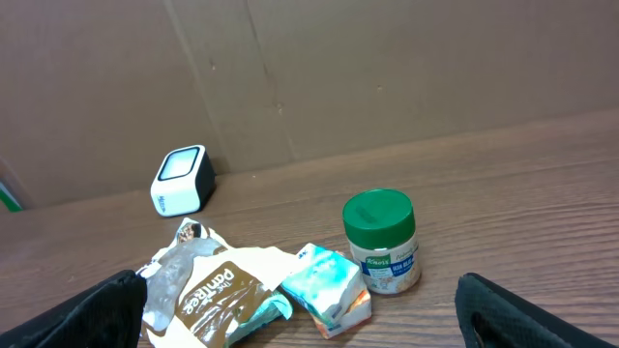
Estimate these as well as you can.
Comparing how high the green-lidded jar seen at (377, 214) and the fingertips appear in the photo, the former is higher.
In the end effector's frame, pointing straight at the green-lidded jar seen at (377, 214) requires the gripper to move down.
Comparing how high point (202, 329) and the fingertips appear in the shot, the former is lower.
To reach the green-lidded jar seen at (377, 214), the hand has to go right.
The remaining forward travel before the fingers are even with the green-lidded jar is 16.9 centimeters.
